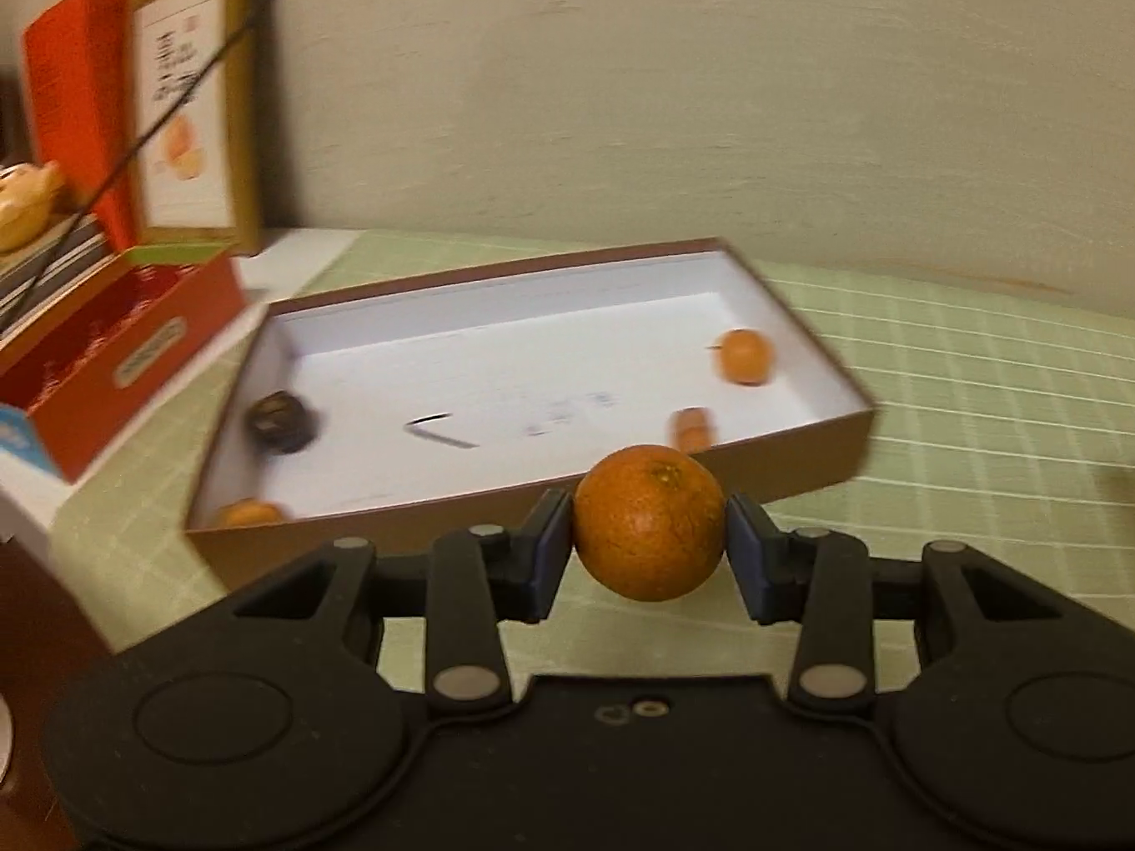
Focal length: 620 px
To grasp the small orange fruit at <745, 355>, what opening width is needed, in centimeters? 3.4
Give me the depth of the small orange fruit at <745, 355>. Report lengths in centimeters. 34.9
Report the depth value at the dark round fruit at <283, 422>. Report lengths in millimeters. 297
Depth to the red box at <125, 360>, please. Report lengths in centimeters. 31.3
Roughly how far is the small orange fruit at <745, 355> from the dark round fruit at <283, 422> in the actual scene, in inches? 10.4
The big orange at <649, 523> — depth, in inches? 5.1
